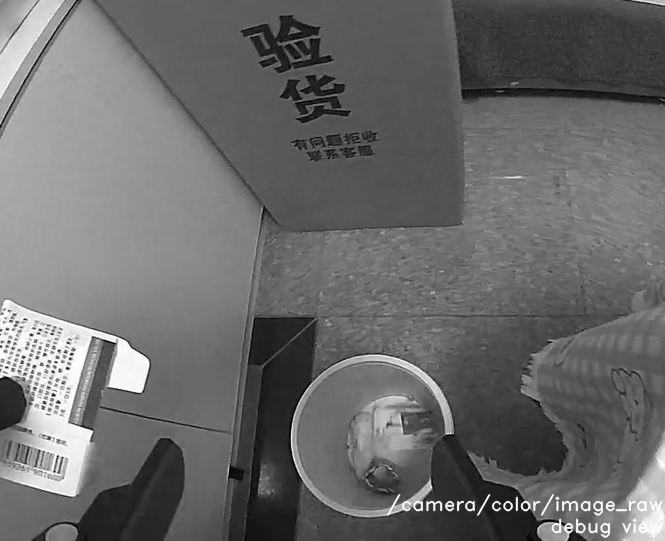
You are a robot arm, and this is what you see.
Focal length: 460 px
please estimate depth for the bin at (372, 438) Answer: 80.7 centimetres
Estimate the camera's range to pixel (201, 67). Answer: 62.3 centimetres
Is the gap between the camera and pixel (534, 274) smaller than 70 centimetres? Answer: No
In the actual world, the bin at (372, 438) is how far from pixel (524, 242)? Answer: 53.3 centimetres
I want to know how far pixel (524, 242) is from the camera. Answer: 94.9 centimetres
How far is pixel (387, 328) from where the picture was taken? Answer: 95.9 centimetres
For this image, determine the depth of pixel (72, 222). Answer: 50.1 centimetres
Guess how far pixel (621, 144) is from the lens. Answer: 97.3 centimetres
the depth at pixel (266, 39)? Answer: 57.2 centimetres
